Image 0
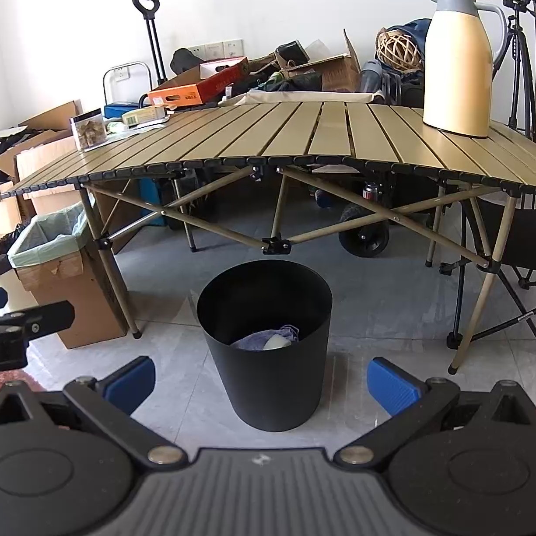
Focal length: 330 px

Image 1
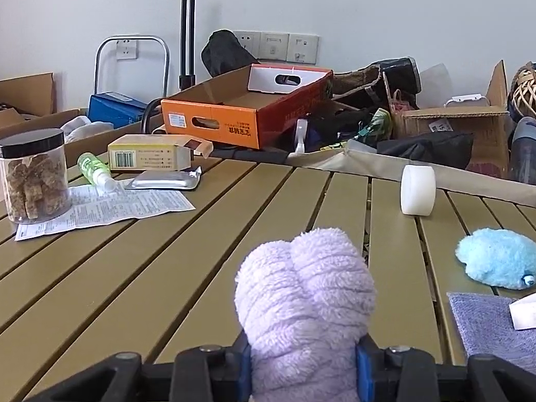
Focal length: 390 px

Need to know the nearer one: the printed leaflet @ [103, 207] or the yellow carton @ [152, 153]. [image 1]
the printed leaflet
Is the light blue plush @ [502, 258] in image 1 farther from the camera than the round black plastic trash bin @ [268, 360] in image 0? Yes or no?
no
